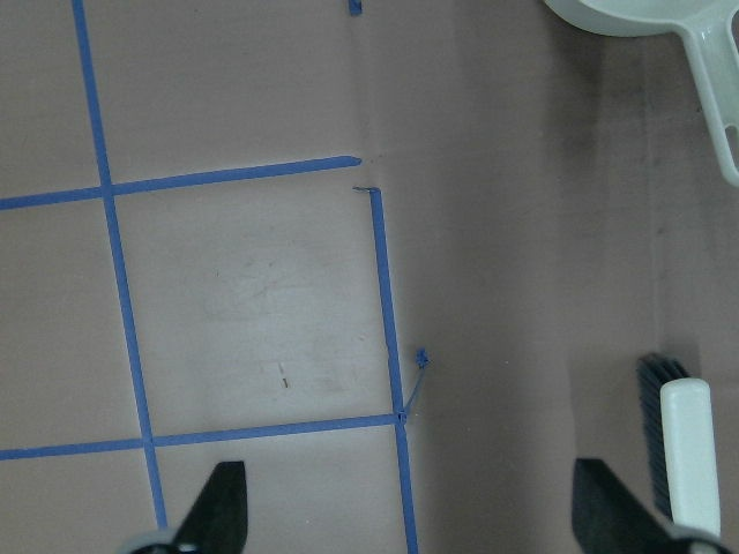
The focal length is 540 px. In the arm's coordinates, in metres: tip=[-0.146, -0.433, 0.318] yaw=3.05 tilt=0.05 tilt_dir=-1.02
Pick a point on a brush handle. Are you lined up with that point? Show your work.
Brush handle: pixel (684, 397)
Where the gripper would land: (400, 316)
Gap right in the picture ≈ 0.227 m
Gap up in the picture ≈ -0.062 m
Picture right, in the arm's axes = (cos(yaw), sin(yaw)) = (cos(3.05), sin(3.05)) = (-0.996, 0.091)
Picture up, in the arm's axes = (-sin(yaw), cos(yaw)) = (-0.091, -0.996)
Move = gap right * picture right + gap up * picture up = 0.227 * (-0.996, 0.091) + (-0.062) * (-0.091, -0.996) = (-0.220, 0.082) m
New position = tip + move = (-0.146, -0.433) + (-0.220, 0.082) = (-0.366, -0.351) m
Distance to move = sqrt((-0.220)^2 + 0.082^2) = 0.235 m
Lined up (within 0.02 m)? 0.235 >= 0.02, so no
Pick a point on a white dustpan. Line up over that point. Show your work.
White dustpan: pixel (701, 22)
Where the gripper would land: (400, 316)
Gap right in the picture ≈ 0.232 m
Gap up in the picture ≈ 0.231 m
Picture right, in the arm's axes = (cos(yaw), sin(yaw)) = (cos(3.05), sin(3.05)) = (-0.996, 0.091)
Picture up, in the arm's axes = (-sin(yaw), cos(yaw)) = (-0.091, -0.996)
Move = gap right * picture right + gap up * picture up = 0.232 * (-0.996, 0.091) + 0.231 * (-0.091, -0.996) = (-0.252, -0.209) m
New position = tip + move = (-0.146, -0.433) + (-0.252, -0.209) = (-0.398, -0.642) m
Distance to move = sqrt((-0.252)^2 + (-0.209)^2) = 0.327 m
Already lined up (within 0.02 m)? 0.327 >= 0.02, so no
